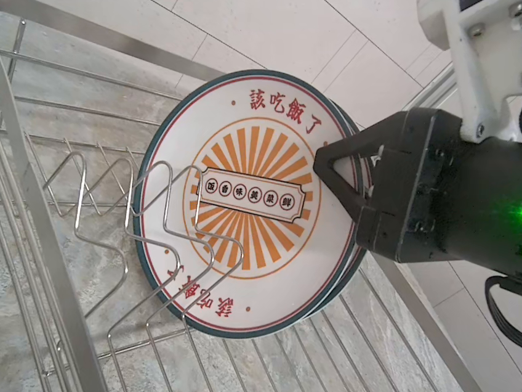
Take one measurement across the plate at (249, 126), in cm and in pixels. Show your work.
Real size: about 18.4 cm
Edge pixels: (236, 72), (251, 336)
Apparent size = sqrt((251 - 236)^2 + (336 - 72)^2) = 264 px
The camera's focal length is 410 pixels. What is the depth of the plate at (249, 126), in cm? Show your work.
Distance = focal length * real size / apparent size = 410 * 18.4 / 264 = 28.6 cm
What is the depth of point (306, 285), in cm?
27.3
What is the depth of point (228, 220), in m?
0.313
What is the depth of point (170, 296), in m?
0.308
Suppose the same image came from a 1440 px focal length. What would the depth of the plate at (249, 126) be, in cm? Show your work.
Distance = focal length * real size / apparent size = 1440 * 18.4 / 264 = 100.4 cm
